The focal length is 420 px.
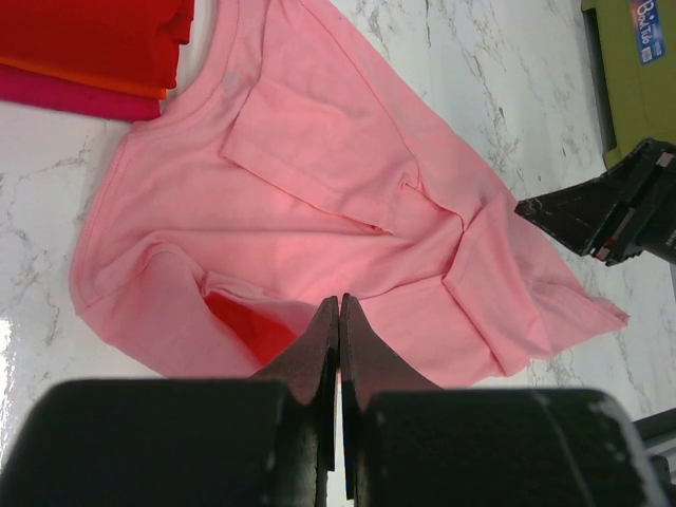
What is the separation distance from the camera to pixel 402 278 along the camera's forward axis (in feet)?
1.21

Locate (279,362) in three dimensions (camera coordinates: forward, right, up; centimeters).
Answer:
(8.8, -1.4, -2.3)

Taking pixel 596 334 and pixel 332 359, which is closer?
pixel 332 359

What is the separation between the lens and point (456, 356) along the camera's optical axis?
1.272ft

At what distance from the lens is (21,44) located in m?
0.20

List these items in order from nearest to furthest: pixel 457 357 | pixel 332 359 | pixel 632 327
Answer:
pixel 332 359, pixel 457 357, pixel 632 327

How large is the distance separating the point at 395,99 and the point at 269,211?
0.587 feet

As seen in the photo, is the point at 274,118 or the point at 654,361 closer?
the point at 274,118

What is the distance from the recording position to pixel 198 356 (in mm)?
240

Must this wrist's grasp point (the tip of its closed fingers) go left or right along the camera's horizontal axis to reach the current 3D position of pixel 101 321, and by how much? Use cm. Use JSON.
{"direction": "left", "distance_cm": 14.0}

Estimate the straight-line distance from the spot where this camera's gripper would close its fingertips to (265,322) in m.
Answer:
0.12

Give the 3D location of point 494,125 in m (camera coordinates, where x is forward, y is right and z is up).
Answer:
(0.477, 0.175, 0.151)

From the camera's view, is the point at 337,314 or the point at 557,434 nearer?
the point at 557,434

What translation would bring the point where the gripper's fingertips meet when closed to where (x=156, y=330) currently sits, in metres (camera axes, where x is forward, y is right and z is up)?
(0.091, -0.107, -0.025)

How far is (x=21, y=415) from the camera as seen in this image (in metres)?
0.22

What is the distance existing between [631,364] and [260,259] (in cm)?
54.4

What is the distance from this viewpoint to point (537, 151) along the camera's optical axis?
0.52 meters

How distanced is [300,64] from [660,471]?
0.67 meters

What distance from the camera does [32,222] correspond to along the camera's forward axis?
0.23 metres

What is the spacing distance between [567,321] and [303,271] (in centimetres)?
34.5

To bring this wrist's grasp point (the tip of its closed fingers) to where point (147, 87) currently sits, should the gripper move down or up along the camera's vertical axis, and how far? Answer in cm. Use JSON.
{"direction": "up", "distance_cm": 11.9}

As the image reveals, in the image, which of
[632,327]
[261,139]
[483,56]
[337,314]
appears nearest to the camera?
[337,314]

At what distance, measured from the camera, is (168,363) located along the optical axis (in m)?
0.24

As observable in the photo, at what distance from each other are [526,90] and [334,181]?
13.22 inches

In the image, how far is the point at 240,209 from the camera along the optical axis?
0.30 meters

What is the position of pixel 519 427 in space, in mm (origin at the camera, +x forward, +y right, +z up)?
(31, 13, -13)

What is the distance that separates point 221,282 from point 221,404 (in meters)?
0.25
